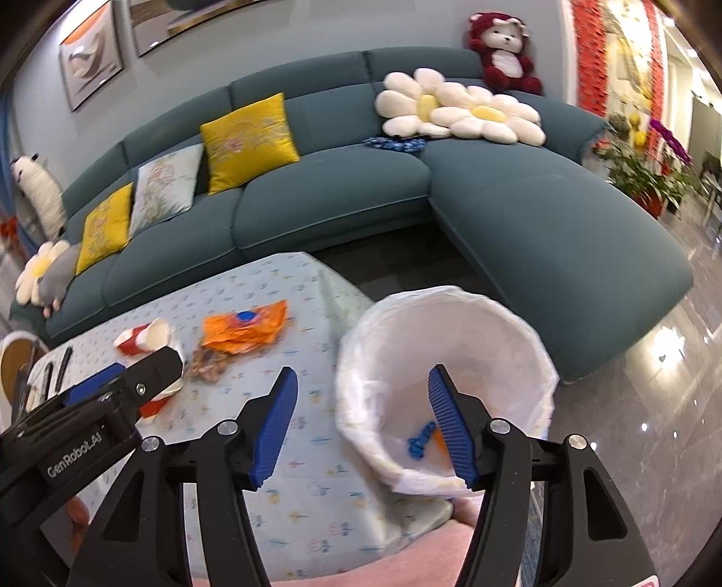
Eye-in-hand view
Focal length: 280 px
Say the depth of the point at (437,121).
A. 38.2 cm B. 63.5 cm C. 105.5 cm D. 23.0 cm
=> C
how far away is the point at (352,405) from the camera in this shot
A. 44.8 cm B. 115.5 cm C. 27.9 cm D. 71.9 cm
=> C
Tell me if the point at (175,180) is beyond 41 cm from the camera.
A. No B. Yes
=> B
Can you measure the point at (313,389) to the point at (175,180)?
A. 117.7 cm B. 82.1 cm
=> A
